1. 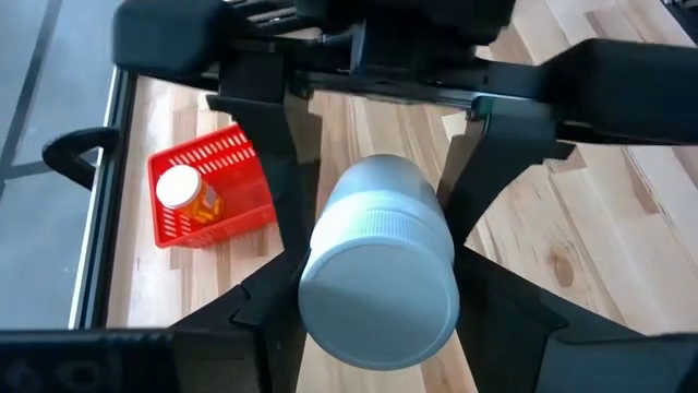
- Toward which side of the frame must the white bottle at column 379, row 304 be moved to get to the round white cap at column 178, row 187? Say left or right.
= left
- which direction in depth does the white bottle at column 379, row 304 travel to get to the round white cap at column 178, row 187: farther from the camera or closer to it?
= farther
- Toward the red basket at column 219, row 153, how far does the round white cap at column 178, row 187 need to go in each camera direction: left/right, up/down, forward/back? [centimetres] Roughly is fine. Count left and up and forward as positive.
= -2, +4, +6
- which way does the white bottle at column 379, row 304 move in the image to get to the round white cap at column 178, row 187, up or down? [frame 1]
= up
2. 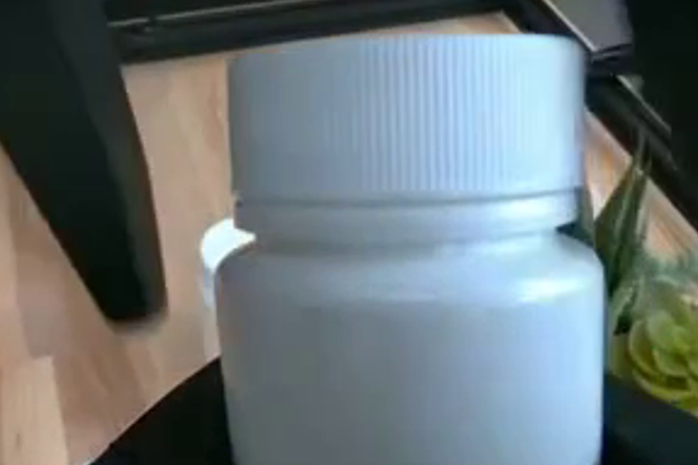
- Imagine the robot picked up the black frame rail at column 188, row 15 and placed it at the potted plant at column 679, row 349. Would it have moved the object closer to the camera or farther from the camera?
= closer
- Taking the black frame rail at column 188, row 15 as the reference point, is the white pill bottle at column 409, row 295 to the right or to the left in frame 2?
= right
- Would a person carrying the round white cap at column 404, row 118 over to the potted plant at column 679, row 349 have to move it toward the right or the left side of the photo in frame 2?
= right
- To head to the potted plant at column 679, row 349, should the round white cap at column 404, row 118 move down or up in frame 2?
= down
